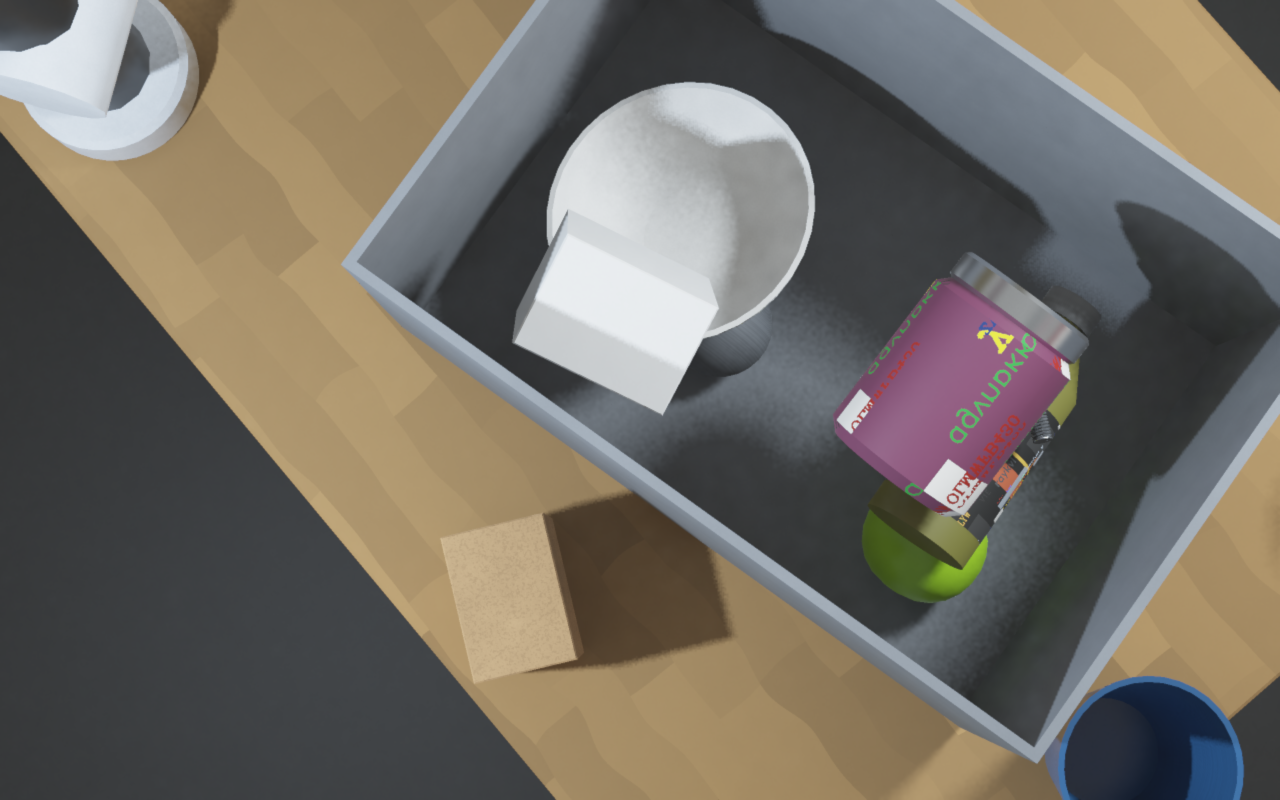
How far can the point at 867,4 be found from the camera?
0.98m

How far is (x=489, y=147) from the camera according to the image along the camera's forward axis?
3.278ft

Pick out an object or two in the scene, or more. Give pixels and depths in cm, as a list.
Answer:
- box [615, 312]: 93.7 cm
- bowl [697, 189]: 107.8 cm

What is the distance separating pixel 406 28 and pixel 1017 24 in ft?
1.14

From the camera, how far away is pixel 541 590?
1.01 meters

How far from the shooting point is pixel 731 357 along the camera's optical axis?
1067 millimetres

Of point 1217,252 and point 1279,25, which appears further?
point 1279,25

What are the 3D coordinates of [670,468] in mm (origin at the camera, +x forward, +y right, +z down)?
(1109, 17, 38)

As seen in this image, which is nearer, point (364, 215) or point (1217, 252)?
point (1217, 252)

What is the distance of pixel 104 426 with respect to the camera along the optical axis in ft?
6.20

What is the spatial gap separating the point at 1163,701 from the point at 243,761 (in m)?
1.05

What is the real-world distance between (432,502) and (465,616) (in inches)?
4.67

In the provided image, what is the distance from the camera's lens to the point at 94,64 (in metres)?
1.00

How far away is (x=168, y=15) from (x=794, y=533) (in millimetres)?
448

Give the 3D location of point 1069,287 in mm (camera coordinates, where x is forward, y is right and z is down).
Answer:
(1117, 239, -63)

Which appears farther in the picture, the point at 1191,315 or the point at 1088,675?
the point at 1191,315

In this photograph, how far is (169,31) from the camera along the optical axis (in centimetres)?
110.1

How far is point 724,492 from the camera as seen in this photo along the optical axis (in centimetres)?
110.8
